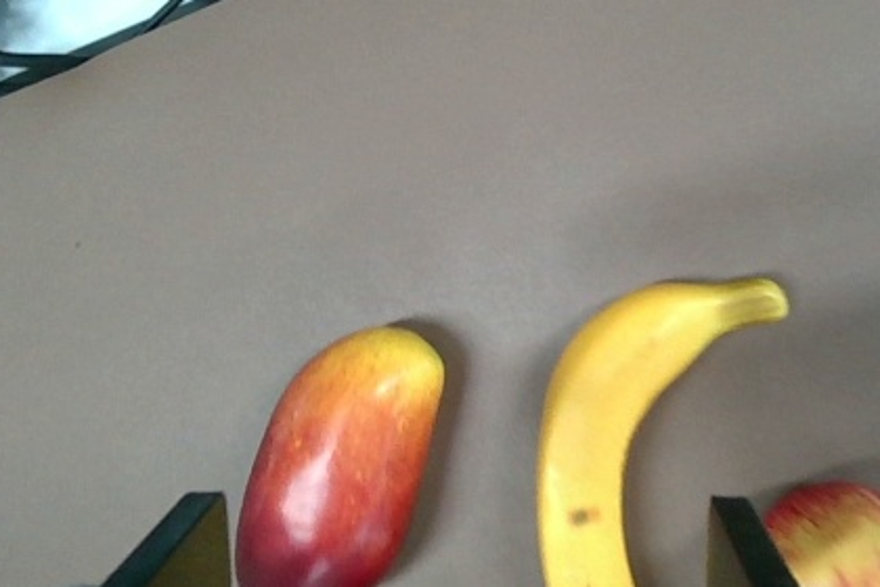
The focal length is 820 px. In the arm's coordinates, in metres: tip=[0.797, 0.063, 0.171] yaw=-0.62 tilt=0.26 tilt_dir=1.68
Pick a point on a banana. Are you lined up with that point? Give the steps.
Banana: at (648, 336)
Where the gripper would land: (556, 439)
Gap right in the picture ≈ 0.034 m
Gap up in the picture ≈ 0.037 m
Picture right, in the arm's axes = (cos(yaw), sin(yaw)) = (cos(-0.62), sin(-0.62)) = (0.814, -0.581)
Picture up, in the arm's axes = (-sin(yaw), cos(yaw)) = (0.581, 0.814)
Move = gap right · picture right + gap up · picture up = 0.034 · (0.814, -0.581) + 0.037 · (0.581, 0.814) = (0.049, 0.010) m
Target = tip + move = (0.797, 0.063) + (0.049, 0.010) = (0.846, 0.073) m
Length of the move = √(0.049² + 0.010²) = 0.050 m
Lined up (within 0.02 m)? 0.050 ≥ 0.02, so no
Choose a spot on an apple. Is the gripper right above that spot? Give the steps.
Apple: at (849, 541)
Where the gripper would land: (556, 439)
Gap right in the picture ≈ 0.095 m
Gap up in the picture ≈ -0.028 m
Picture right, in the arm's axes = (cos(yaw), sin(yaw)) = (cos(-0.62), sin(-0.62)) = (0.814, -0.581)
Picture up, in the arm's axes = (-sin(yaw), cos(yaw)) = (0.581, 0.814)
Move = gap right · picture right + gap up · picture up = 0.095 · (0.814, -0.581) + (-0.028) · (0.581, 0.814) = (0.061, -0.078) m
Target = tip + move = (0.797, 0.063) + (0.061, -0.078) = (0.858, -0.015) m
Length of the move = √(0.061² + (-0.078)²) = 0.099 m
Lined up (within 0.02 m)? 0.099 ≥ 0.02, so no
